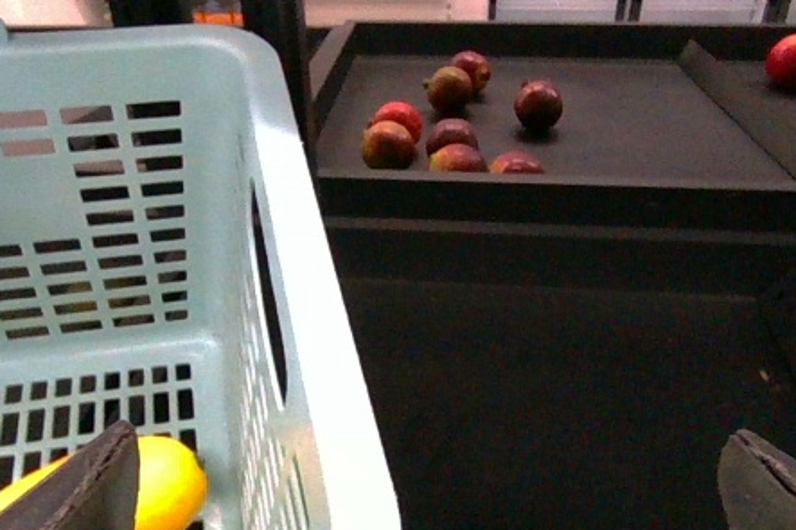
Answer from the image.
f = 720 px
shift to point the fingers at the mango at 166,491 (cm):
left 10.1 and down 16.8
